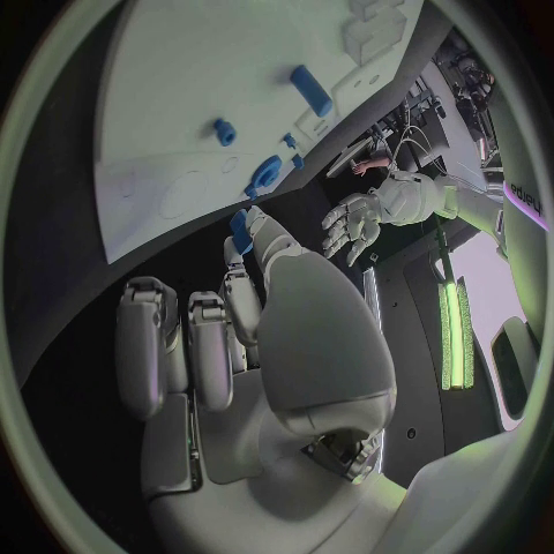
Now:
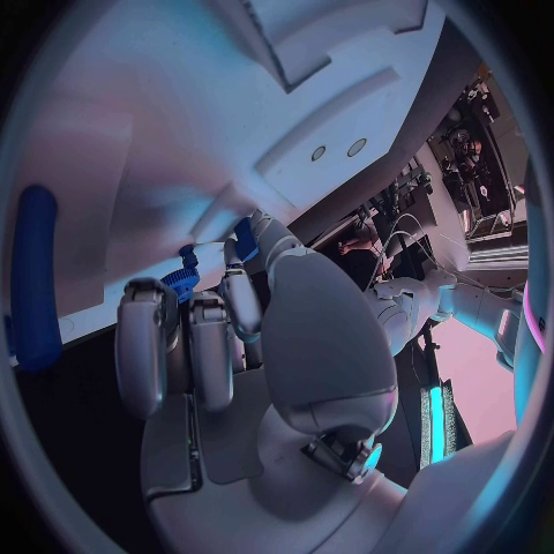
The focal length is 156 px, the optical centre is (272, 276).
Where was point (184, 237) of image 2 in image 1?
[291, 125]
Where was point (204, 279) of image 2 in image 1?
hidden
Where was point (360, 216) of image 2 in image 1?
[374, 138]
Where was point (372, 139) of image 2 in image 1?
[381, 74]
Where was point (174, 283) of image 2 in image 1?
[273, 162]
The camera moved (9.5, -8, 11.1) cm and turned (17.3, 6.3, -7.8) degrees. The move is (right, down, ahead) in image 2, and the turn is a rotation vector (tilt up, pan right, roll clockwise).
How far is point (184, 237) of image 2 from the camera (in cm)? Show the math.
In image 1: (291, 125)
Lens distortion: too large to triangulate
Depth by eye: about 11.3 cm
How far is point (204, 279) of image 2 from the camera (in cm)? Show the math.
In image 1: hidden, so can't triangulate
Depth by eye: about 24.6 cm
